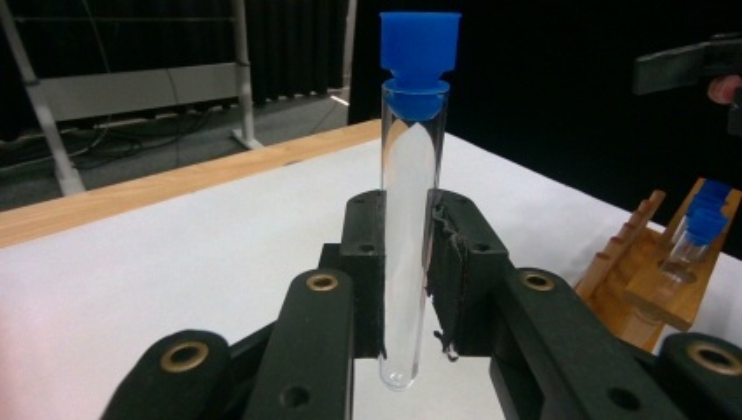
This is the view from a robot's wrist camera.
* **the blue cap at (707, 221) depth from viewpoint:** 0.22 meters
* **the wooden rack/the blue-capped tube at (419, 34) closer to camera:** The blue-capped tube
